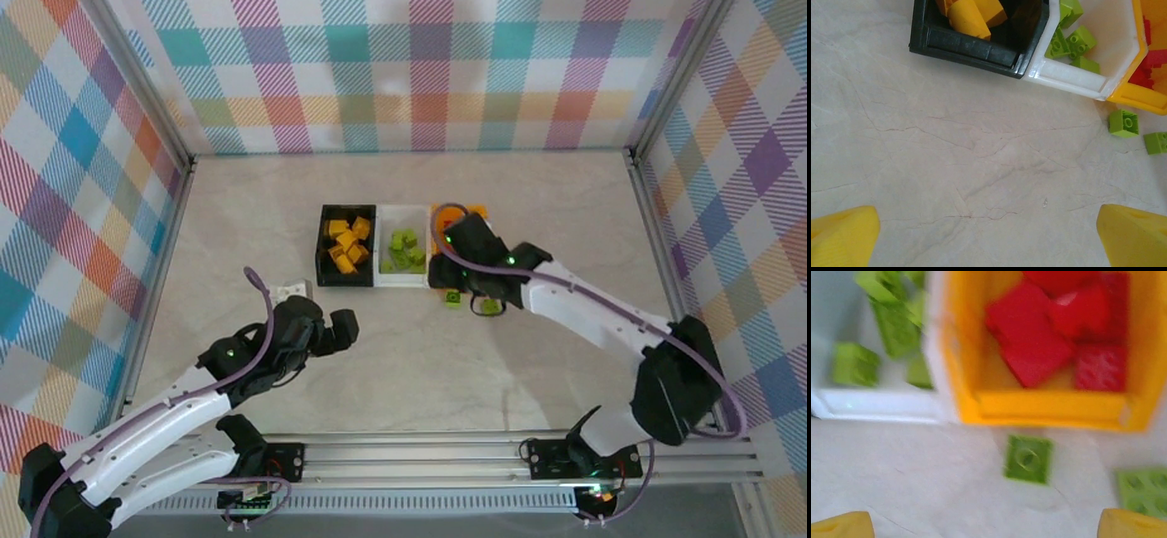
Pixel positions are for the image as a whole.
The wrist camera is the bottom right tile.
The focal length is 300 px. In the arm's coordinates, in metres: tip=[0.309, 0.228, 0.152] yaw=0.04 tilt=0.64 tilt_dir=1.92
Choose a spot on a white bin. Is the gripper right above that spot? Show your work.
White bin: at (875, 405)
Going straight down, the gripper lands at: (1024, 484)
Offset right in the picture ≈ -0.103 m
Offset up in the picture ≈ 0.059 m
Picture right, in the arm's axes = (cos(yaw), sin(yaw)) = (cos(0.04), sin(0.04)) = (0.999, 0.040)
Picture up, in the arm's axes = (-sin(yaw), cos(yaw)) = (-0.040, 0.999)
Move = offset right × picture right + offset up × picture up = -0.103 × (0.999, 0.040) + 0.059 × (-0.040, 0.999) = (-0.105, 0.055) m
New position = tip + move = (0.309, 0.228) + (-0.105, 0.055) = (0.204, 0.283) m
Distance to move = √((-0.105)² + 0.055²) = 0.119 m
Lined up (within 0.02 m)? 0.119 ≥ 0.02, so no
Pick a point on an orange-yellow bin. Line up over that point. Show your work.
Orange-yellow bin: at (1046, 406)
Going straight down, the gripper lands at: (1024, 484)
Offset right in the picture ≈ 0.019 m
Offset up in the picture ≈ 0.051 m
Picture right, in the arm's axes = (cos(yaw), sin(yaw)) = (cos(0.04), sin(0.04)) = (0.999, 0.040)
Picture up, in the arm's axes = (-sin(yaw), cos(yaw)) = (-0.040, 0.999)
Move = offset right × picture right + offset up × picture up = 0.019 × (0.999, 0.040) + 0.051 × (-0.040, 0.999) = (0.017, 0.052) m
New position = tip + move = (0.309, 0.228) + (0.017, 0.052) = (0.326, 0.280) m
Distance to move = √(0.017² + 0.052²) = 0.055 m
Lined up already (within 0.02 m)? 0.055 ≥ 0.02, so no
